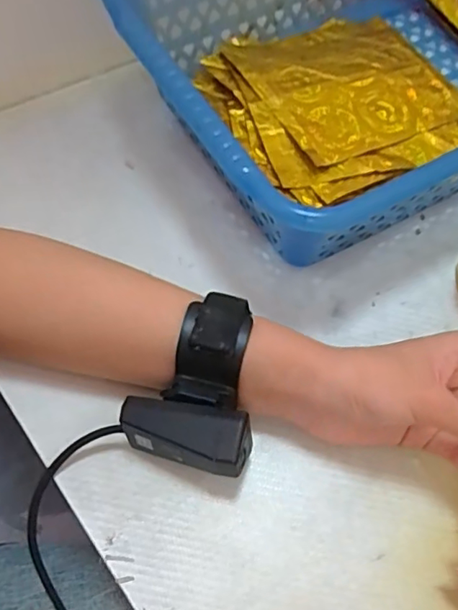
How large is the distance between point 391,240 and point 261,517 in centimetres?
22.1

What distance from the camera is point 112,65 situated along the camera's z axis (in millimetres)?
471

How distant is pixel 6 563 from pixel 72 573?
0.07m

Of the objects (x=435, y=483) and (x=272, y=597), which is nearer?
(x=272, y=597)

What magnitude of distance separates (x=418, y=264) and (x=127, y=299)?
8.22 inches

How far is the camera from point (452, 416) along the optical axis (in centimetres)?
26.1

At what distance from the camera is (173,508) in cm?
30.0

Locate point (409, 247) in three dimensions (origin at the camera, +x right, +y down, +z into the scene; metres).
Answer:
(0.130, -0.036, 0.402)

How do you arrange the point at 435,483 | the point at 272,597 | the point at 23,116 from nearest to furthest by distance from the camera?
1. the point at 272,597
2. the point at 435,483
3. the point at 23,116

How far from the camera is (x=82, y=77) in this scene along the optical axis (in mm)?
464

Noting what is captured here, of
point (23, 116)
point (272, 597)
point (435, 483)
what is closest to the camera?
point (272, 597)

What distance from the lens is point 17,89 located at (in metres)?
0.44

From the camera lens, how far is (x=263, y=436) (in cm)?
32.2

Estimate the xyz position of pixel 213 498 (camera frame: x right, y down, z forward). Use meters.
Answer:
(-0.009, 0.115, 0.303)

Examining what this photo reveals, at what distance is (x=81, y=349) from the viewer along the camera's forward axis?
31.4cm

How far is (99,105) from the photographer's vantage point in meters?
0.46

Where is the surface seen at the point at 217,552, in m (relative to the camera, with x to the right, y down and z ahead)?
(-0.007, 0.141, 0.286)

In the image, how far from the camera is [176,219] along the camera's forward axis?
409 mm

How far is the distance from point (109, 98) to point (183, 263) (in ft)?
0.48

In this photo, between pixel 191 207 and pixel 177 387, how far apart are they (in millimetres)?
158

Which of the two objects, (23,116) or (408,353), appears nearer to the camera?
(408,353)

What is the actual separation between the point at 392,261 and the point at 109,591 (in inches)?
11.95
